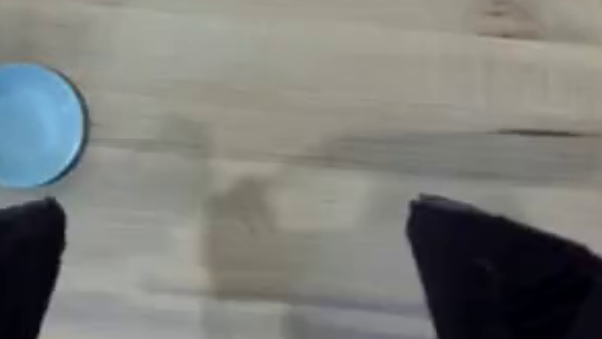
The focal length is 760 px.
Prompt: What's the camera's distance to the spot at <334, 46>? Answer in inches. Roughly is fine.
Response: 19

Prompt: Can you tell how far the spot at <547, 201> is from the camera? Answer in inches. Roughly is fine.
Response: 19

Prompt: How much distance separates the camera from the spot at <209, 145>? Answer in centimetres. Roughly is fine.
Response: 48

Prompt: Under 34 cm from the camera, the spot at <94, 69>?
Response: No.

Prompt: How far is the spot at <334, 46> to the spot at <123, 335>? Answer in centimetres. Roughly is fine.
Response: 23

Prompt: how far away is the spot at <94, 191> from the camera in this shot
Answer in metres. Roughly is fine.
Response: 0.47

